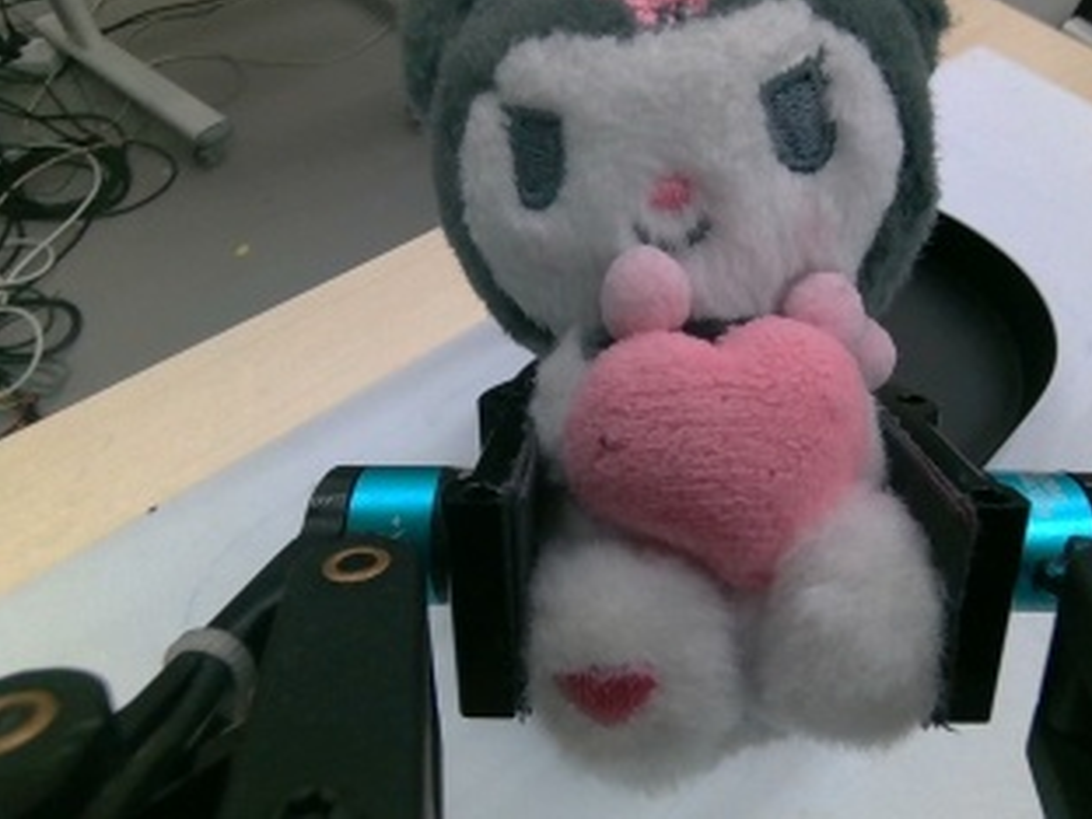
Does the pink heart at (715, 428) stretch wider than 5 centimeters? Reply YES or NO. NO
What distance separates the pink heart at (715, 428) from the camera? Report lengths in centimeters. 6.0 centimeters or so.
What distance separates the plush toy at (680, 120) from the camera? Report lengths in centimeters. It's roughly 6.4 centimeters from the lens.
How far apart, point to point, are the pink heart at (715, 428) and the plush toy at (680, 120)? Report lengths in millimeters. Just about 26 millimeters.
